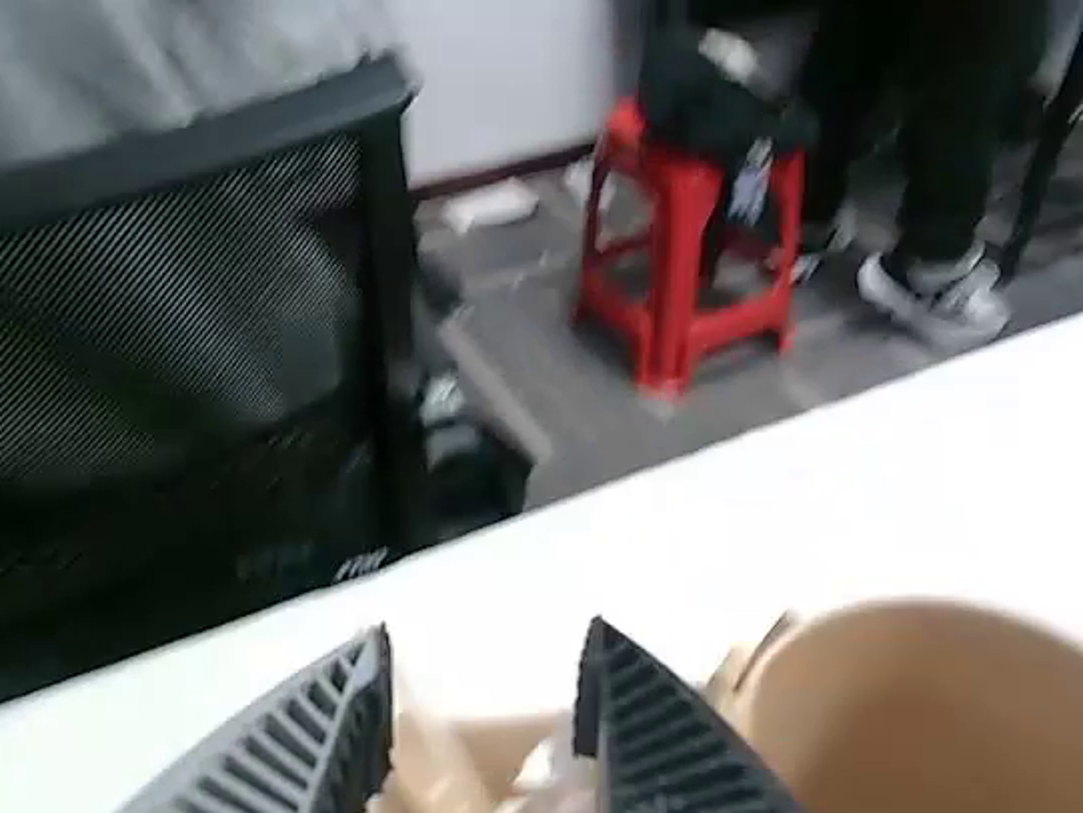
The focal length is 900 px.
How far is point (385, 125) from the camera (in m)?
0.430
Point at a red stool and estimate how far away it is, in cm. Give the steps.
Location: (671, 331)
Edges: (674, 391), (700, 160)
Span in the image = √((700 − 674)² + (391 − 160)²) = 232 px
Actual span ≈ 37.7 cm
Depth = focal length × actual span / span in the image = 900 × 37.7 / 232 = 146.2 cm
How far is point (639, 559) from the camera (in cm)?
41.6
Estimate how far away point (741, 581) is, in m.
0.400
